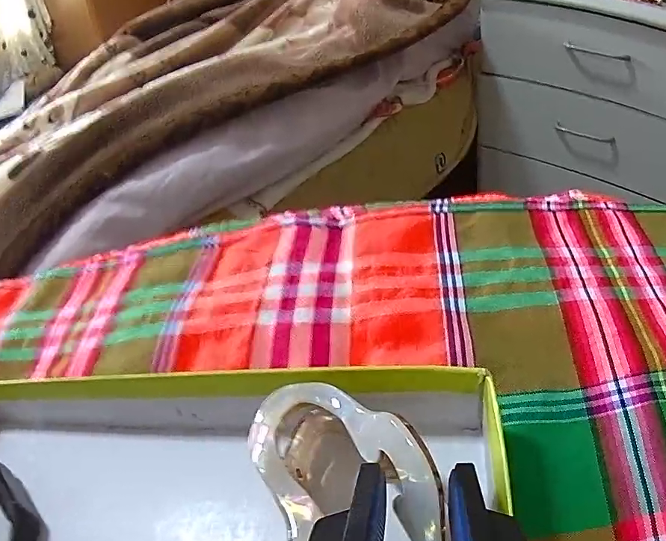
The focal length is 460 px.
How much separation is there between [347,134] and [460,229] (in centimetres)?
40.8

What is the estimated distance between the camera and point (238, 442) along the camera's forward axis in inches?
6.52

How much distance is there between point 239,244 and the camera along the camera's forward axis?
0.852 feet

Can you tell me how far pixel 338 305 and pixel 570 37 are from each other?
1.978 feet

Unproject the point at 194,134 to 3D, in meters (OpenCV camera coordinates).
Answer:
(-0.154, -0.153, 0.478)

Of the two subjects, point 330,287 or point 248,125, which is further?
point 248,125

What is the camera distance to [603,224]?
22.0cm

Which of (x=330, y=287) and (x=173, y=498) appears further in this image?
(x=330, y=287)

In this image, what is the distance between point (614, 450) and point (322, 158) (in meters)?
0.51

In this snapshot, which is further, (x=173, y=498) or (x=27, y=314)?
(x=27, y=314)

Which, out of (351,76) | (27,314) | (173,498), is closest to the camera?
(173,498)

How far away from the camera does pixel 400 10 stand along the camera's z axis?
2.089 feet

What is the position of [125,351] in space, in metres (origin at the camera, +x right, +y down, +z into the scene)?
(-0.106, 0.036, 0.215)

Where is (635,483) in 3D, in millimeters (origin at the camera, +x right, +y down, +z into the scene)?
(102, 70, 120)

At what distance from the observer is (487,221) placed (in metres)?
0.23

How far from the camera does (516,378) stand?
0.537 ft

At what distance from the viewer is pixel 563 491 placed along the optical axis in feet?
0.42

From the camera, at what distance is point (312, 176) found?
0.59 m

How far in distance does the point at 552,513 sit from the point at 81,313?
270 mm

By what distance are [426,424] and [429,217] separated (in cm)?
12.4

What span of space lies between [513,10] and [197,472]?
712mm

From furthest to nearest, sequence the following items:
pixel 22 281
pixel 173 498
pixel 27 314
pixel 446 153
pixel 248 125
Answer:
pixel 446 153 → pixel 248 125 → pixel 22 281 → pixel 27 314 → pixel 173 498

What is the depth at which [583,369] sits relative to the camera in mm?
159
